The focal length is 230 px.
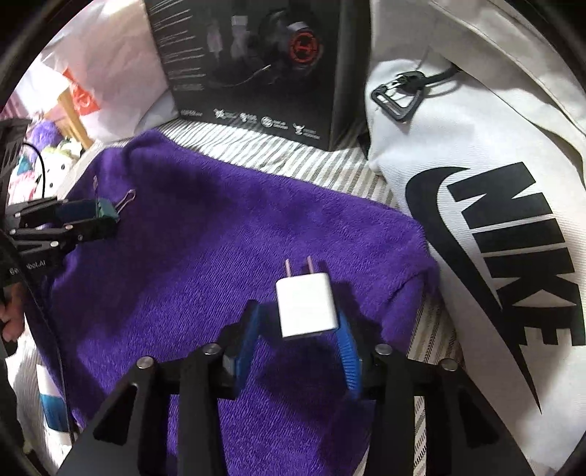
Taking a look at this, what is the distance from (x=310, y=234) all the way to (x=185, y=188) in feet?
0.343

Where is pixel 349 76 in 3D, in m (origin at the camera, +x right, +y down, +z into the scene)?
(0.039, -0.131, 0.132)

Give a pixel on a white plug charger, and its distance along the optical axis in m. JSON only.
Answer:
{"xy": [306, 309], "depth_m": 0.103}

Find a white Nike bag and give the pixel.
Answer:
[494,220]

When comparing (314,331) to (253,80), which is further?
(253,80)

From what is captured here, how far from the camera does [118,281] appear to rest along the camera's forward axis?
135mm

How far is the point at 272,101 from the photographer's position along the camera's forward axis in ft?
0.557

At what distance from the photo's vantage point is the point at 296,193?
0.415 feet

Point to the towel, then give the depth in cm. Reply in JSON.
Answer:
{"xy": [205, 256], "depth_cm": 14.3}

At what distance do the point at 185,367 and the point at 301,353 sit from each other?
0.069 metres

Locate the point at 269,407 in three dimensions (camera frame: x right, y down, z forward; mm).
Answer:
(-16, 87, 101)

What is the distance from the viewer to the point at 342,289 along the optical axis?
12.0cm

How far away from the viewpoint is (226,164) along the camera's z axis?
13.8 cm

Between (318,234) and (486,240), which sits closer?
(486,240)

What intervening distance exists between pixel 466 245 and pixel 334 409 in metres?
0.108

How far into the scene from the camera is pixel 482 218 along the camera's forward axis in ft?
0.241

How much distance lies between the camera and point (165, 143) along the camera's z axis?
0.165 m

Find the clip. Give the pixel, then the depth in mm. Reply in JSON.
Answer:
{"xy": [108, 211], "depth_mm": 150}

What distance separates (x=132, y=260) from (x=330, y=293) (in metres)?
0.152

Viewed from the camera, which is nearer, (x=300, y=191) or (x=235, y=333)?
(x=235, y=333)

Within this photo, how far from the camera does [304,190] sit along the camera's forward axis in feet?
0.410
